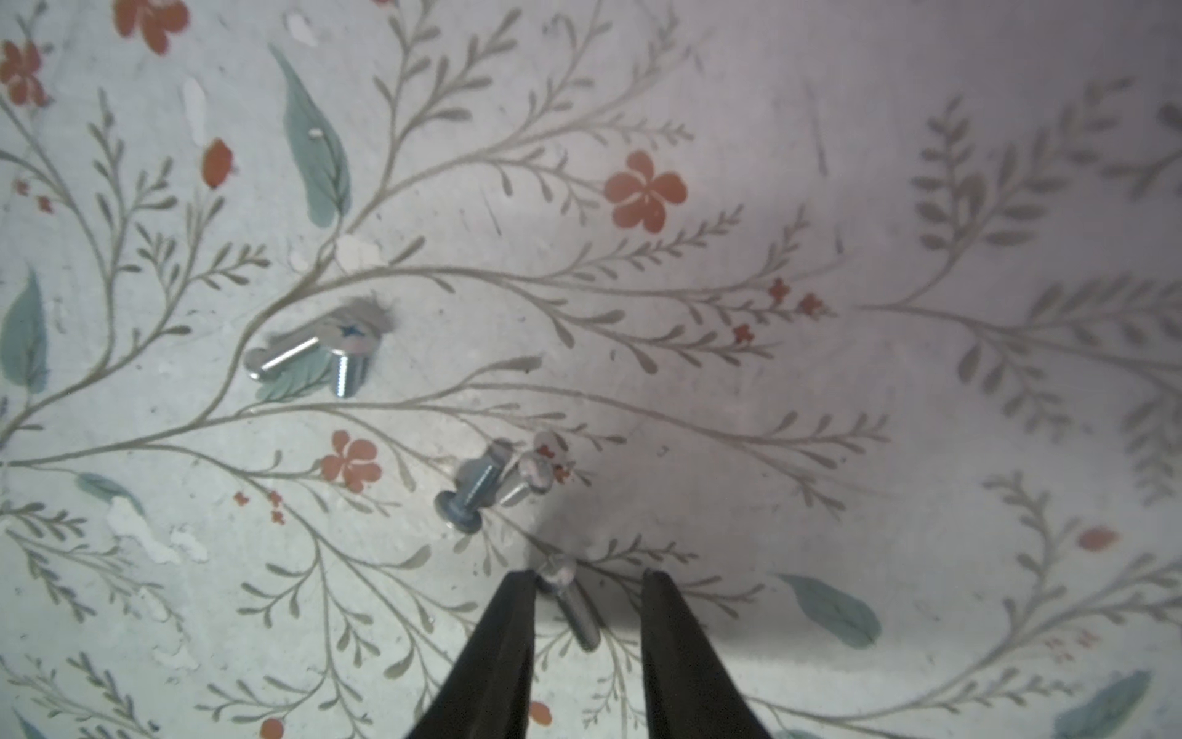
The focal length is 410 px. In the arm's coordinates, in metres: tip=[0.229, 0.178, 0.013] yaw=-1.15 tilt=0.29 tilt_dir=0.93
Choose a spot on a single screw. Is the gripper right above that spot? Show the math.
Single screw: at (573, 605)
Spot straight below the gripper: (591, 579)
Error right in the image ~ -0.005 m
Error up in the image ~ -0.006 m
Image right, in the arm's axes = (cos(yaw), sin(yaw)) = (cos(-1.15), sin(-1.15)) = (0.408, -0.913)
Image up, in the arm's axes = (-sin(yaw), cos(yaw)) = (0.913, 0.408)
Move = error right * image right + error up * image up = -0.005 * (0.408, -0.913) + (-0.006) * (0.913, 0.408) = (-0.008, 0.002) m
Target = tip + move = (0.229, 0.178) + (-0.008, 0.002) = (0.221, 0.180) m
Length of the move = sqrt((-0.008)**2 + 0.002**2) = 0.008 m
Lined up (within 0.02 m)? 0.008 < 0.02, so yes
